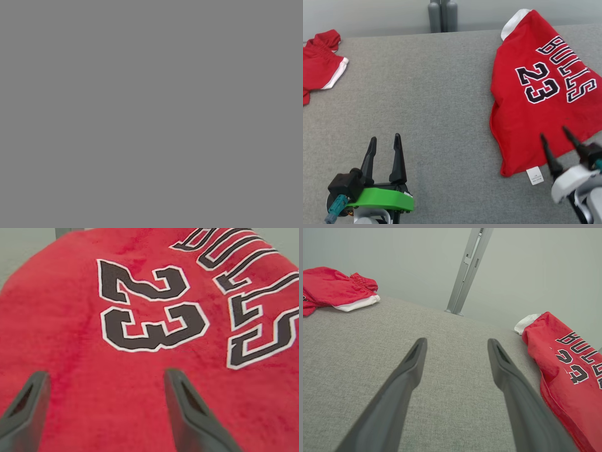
the garment at pixel (x=144, y=392) depth from viewpoint = 18 cm
point (x=128, y=290) depth from viewpoint = 25 cm
point (x=133, y=374) depth from viewpoint = 19 cm
point (x=69, y=434) depth from viewpoint = 15 cm
